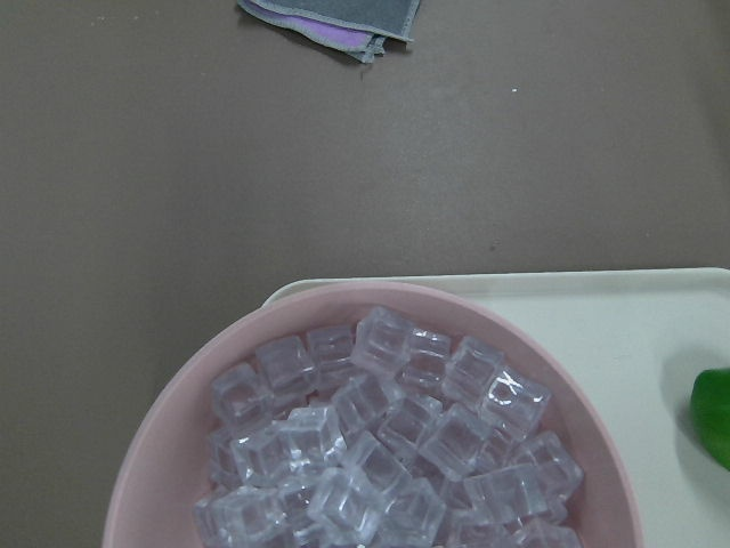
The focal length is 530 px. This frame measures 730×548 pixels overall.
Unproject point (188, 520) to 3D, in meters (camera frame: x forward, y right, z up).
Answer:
(0.244, -0.082, -0.115)

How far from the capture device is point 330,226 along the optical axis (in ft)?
1.135

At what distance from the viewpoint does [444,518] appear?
0.760 ft

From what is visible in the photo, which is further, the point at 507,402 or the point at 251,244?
the point at 251,244

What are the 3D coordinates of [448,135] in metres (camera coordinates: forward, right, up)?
(0.366, 0.057, 0.095)

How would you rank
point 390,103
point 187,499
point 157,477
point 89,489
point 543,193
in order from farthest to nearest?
point 390,103
point 543,193
point 89,489
point 187,499
point 157,477

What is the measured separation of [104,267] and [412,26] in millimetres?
279

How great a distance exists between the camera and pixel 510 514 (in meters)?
0.226

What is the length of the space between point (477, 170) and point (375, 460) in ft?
0.683

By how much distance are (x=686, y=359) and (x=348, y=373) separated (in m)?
0.207

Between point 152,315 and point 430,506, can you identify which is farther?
point 152,315

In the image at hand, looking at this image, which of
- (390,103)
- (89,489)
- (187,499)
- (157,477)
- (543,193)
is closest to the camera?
(157,477)

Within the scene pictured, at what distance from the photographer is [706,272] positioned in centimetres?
32.0

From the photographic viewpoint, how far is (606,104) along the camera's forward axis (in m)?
0.371

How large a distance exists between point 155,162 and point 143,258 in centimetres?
7.1

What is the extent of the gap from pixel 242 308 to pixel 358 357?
11.7 cm

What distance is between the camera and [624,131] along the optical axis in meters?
0.364

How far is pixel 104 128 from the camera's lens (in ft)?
1.227

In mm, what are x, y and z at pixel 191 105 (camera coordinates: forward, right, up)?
(379, -126, 120)

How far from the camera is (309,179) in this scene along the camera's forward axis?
0.358 m

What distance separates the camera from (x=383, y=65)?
1.268 feet

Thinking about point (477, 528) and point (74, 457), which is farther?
point (74, 457)

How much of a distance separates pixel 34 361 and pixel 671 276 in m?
0.393
